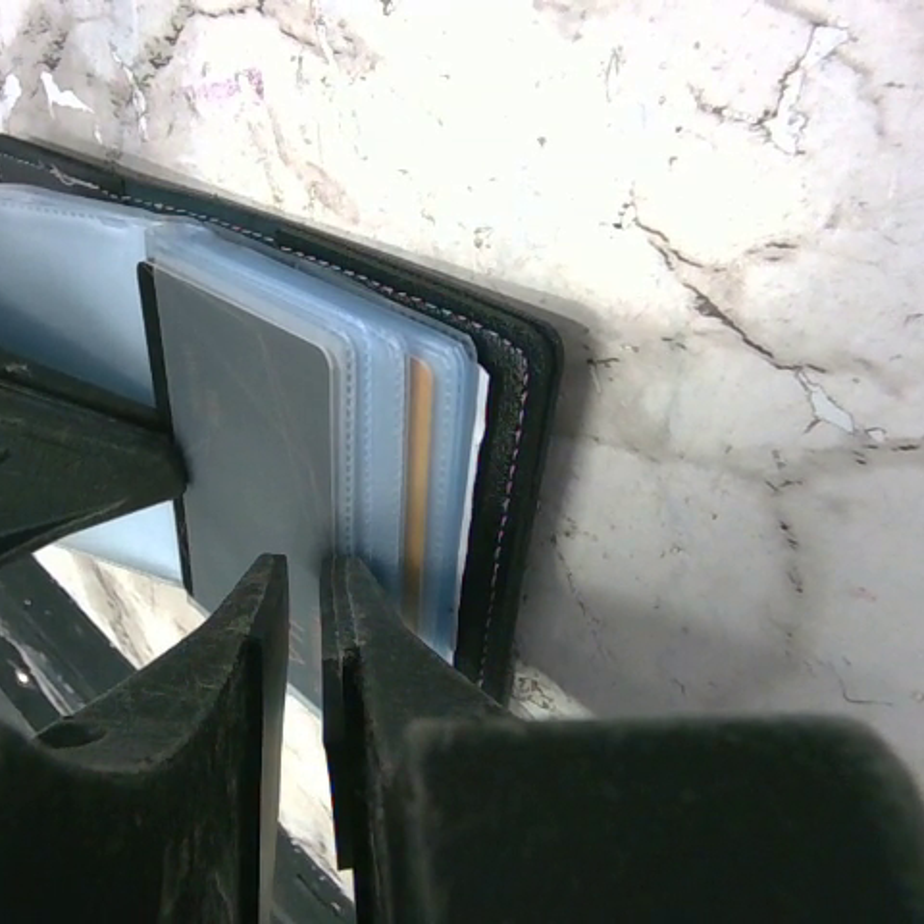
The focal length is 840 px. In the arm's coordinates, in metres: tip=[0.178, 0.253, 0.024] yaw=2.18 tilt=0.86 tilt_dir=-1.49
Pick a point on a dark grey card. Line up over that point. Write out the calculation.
Dark grey card: at (249, 374)
Going straight down, the gripper lands at: (374, 534)
Gap right in the image ~ -0.018 m
Gap up in the image ~ 0.031 m
Image right, in the arm's axes = (cos(yaw), sin(yaw)) = (cos(2.18), sin(2.18)) = (-0.572, 0.820)
Image up, in the arm's axes = (-sin(yaw), cos(yaw)) = (-0.820, -0.572)
Move = gap right * image right + gap up * image up = -0.018 * (-0.572, 0.820) + 0.031 * (-0.820, -0.572) = (-0.015, -0.032) m
Goal = tip + move = (0.178, 0.253) + (-0.015, -0.032) = (0.163, 0.221) m
Length of the move = sqrt((-0.015)**2 + (-0.032)**2) = 0.035 m
Lined up to begin with (within 0.02 m)? 0.035 >= 0.02, so no
